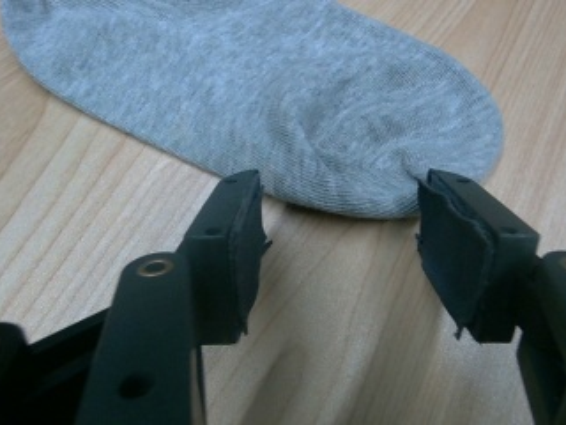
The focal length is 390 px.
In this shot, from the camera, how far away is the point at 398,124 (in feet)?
0.39

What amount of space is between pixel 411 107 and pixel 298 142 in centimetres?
4.1

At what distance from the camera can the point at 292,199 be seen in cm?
11.1

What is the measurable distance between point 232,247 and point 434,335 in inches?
2.29

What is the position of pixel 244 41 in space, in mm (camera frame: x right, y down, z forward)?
(-14, -63, 143)

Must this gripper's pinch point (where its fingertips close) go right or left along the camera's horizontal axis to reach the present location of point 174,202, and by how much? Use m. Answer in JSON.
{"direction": "left", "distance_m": 0.052}

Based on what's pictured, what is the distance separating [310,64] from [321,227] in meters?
0.06

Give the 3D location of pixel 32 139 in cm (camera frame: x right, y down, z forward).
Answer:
(-8.1, -2.4, 13.2)

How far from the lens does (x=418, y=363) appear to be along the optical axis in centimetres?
9.2

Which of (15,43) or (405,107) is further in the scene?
(15,43)

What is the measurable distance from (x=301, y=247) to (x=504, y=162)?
2.75 inches

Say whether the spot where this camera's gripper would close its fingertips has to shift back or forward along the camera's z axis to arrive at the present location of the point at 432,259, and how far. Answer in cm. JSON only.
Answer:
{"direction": "back", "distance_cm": 2.0}

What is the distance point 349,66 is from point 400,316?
0.09 metres

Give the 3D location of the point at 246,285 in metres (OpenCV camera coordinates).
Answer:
(-0.007, 0.015, 0.081)

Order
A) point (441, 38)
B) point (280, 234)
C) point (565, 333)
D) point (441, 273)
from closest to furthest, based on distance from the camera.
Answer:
point (565, 333), point (441, 273), point (280, 234), point (441, 38)

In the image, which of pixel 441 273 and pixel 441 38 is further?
pixel 441 38

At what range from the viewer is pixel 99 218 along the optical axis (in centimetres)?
11.7

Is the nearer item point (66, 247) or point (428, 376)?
point (428, 376)

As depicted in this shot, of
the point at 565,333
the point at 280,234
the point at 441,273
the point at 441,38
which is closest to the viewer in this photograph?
the point at 565,333

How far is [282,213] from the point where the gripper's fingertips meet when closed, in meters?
0.02

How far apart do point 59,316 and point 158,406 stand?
0.07 m

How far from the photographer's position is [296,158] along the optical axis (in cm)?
11.4

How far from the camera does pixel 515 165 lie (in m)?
0.11

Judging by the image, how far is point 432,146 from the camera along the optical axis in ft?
0.36

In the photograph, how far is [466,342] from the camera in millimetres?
93

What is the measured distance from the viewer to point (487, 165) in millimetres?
109

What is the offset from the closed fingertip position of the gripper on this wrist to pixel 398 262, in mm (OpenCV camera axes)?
(12, 12, -6)
